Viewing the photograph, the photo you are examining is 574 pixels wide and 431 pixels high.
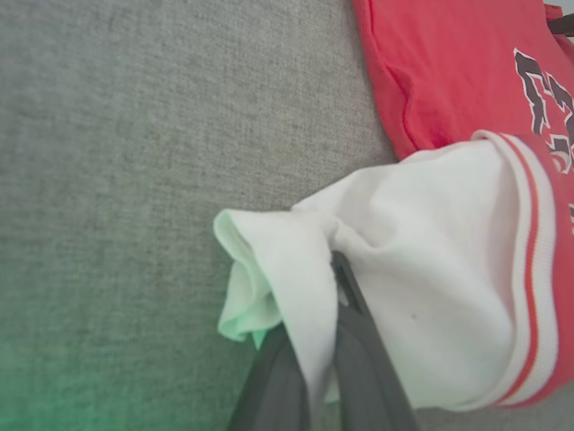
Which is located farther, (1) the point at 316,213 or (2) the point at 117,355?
(1) the point at 316,213

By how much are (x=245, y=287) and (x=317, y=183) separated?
1.59 inches

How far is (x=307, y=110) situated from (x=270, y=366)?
0.075 metres

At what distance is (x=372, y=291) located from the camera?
3.49 inches

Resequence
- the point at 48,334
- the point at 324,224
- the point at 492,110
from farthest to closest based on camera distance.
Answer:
the point at 492,110 > the point at 324,224 > the point at 48,334

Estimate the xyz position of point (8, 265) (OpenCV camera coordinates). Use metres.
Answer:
(-0.052, 0.009, 0.068)

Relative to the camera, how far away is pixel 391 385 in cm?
5.9

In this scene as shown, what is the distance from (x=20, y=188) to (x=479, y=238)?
0.365 ft

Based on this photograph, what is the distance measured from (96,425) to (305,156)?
81 mm

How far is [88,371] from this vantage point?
0.070 meters

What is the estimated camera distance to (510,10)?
0.210 meters

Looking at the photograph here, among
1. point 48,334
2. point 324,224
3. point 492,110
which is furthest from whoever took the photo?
point 492,110

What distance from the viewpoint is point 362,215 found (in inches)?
3.68

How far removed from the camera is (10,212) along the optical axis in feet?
0.230

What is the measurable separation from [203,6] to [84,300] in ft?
0.266

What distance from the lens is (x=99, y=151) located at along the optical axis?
79mm

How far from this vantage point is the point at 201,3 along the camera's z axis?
0.098 meters

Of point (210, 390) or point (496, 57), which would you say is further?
point (496, 57)

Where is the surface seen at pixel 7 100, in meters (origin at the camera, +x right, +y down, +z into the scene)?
(-0.055, -0.023, 0.073)

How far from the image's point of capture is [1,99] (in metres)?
0.073

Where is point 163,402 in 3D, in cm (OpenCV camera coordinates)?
(-2.7, 4.0, 7.5)

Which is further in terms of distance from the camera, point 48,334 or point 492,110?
point 492,110

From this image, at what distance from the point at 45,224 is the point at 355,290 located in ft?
0.217
